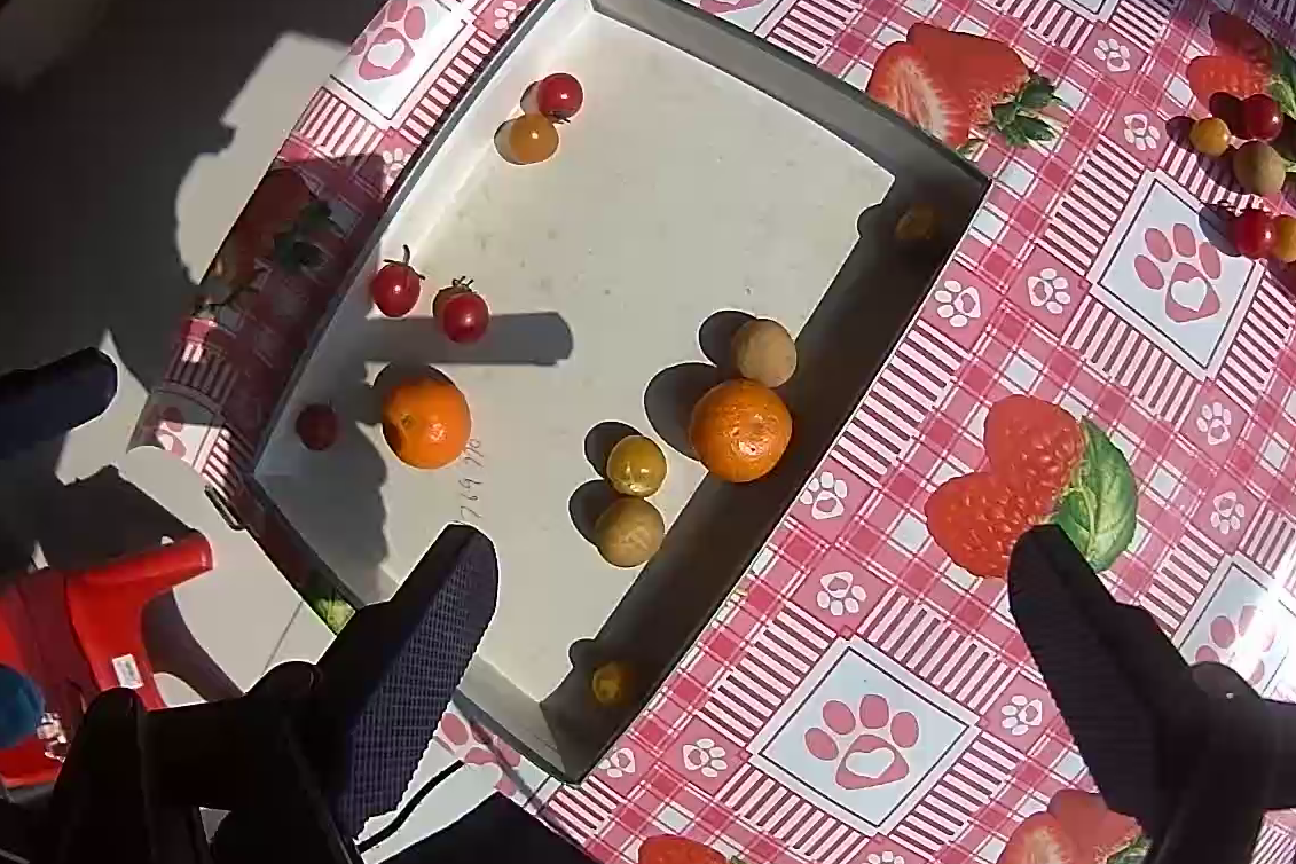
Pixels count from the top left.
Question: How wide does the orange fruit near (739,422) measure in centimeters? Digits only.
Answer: 3.7

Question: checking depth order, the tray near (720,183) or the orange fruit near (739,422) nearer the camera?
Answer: orange fruit

